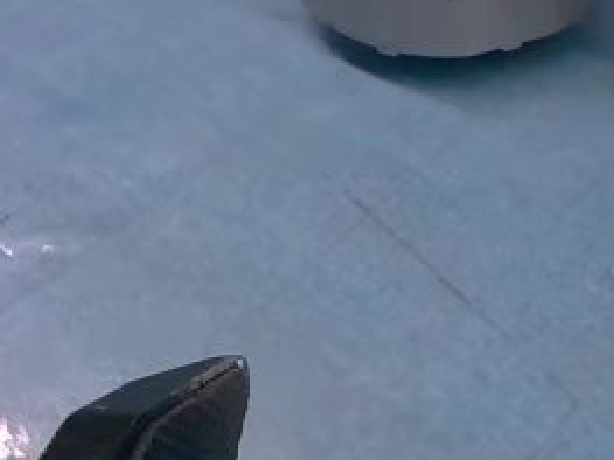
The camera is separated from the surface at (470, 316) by 0.21 metres.
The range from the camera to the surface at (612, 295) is 0.21 metres.
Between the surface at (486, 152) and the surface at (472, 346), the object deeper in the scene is the surface at (486, 152).
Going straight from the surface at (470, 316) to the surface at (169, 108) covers 0.11 metres.
